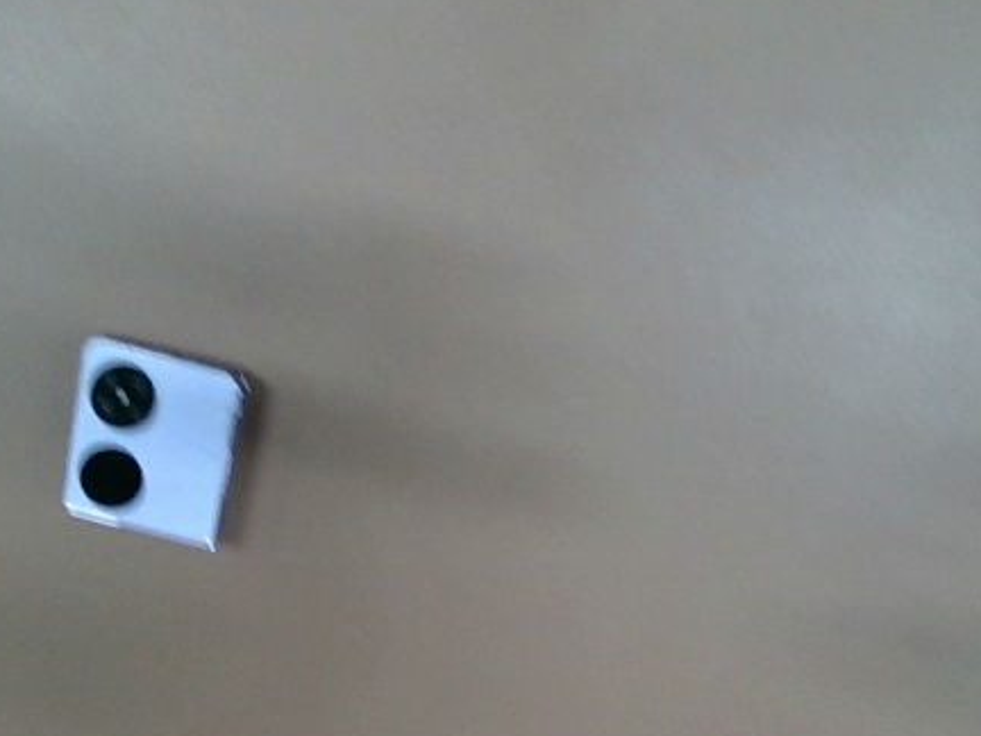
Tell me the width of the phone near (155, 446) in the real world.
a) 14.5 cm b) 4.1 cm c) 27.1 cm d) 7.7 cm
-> d
